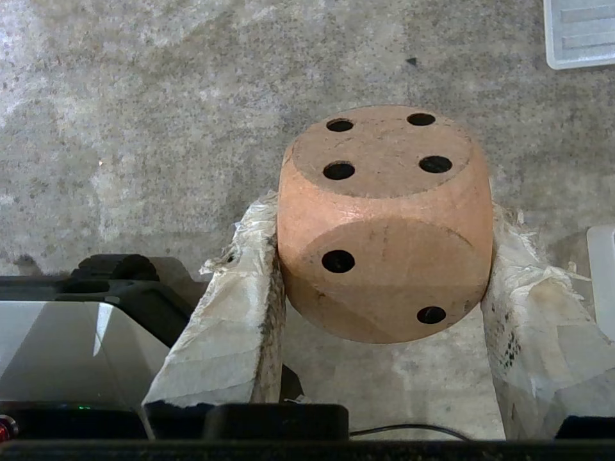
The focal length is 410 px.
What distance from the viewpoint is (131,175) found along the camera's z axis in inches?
24.34

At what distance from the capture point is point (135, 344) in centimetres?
36.7

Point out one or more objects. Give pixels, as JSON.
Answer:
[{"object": "tan die", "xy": [385, 191]}]

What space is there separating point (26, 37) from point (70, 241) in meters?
0.29

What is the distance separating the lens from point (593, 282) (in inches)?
20.98

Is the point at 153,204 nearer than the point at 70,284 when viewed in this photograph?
No

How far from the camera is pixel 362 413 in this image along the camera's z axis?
2.005 feet

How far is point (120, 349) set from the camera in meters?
0.37

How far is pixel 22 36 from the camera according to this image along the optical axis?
2.039 feet

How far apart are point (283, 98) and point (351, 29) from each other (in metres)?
0.13

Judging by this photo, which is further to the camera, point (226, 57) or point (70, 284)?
point (226, 57)

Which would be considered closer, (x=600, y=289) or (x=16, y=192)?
(x=600, y=289)

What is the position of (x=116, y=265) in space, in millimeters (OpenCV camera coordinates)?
(-237, 44, 541)

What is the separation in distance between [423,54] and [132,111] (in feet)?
1.34

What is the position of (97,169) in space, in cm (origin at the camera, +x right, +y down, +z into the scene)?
(-30.0, -8.8, 62.5)

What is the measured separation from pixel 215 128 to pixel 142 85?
0.392ft

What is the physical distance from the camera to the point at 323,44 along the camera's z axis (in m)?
0.56

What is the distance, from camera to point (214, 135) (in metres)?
0.59
